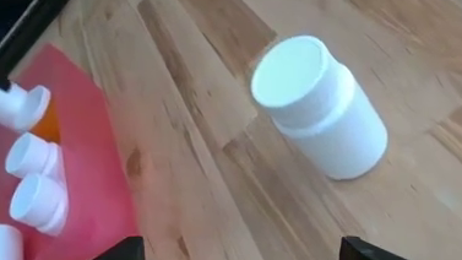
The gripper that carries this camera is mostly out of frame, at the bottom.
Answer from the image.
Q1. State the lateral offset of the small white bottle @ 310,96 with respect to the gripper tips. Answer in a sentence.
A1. Measured left/right from the fingertips, the small white bottle @ 310,96 sits 1 in to the right.

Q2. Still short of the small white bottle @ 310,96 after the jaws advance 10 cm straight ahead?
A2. No.

